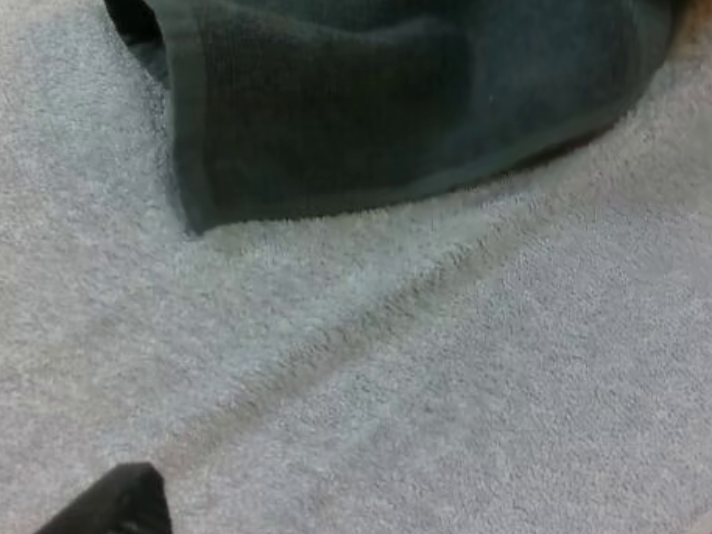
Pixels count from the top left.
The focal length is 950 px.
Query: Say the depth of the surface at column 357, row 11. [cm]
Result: 41.1
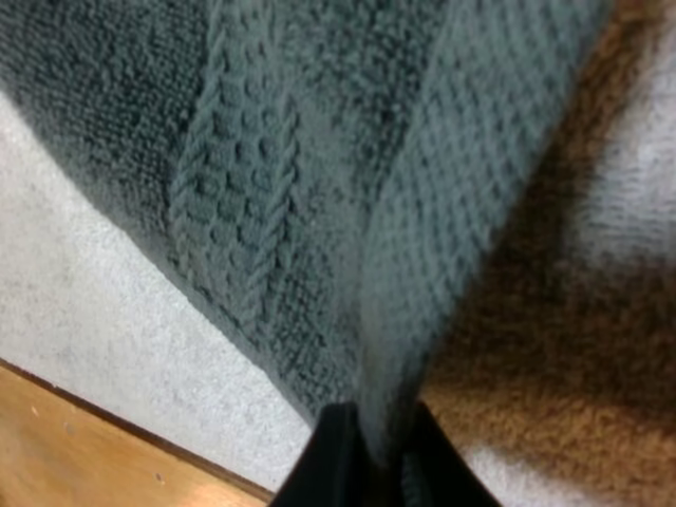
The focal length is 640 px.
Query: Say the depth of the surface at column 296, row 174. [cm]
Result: 11.8
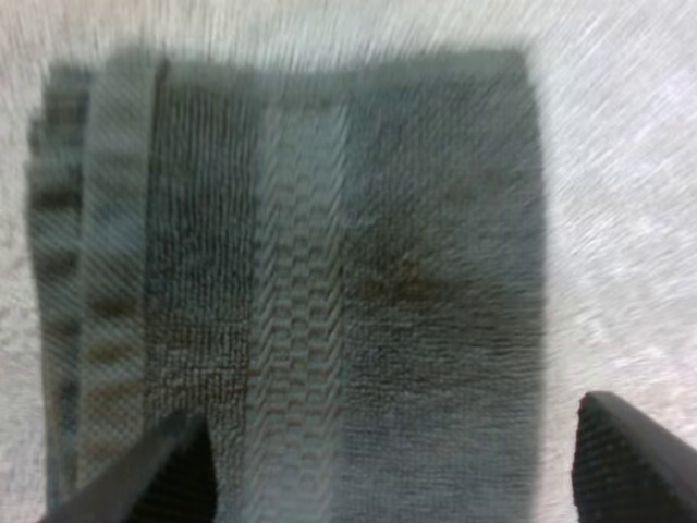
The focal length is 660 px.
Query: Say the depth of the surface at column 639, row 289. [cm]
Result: 21.8
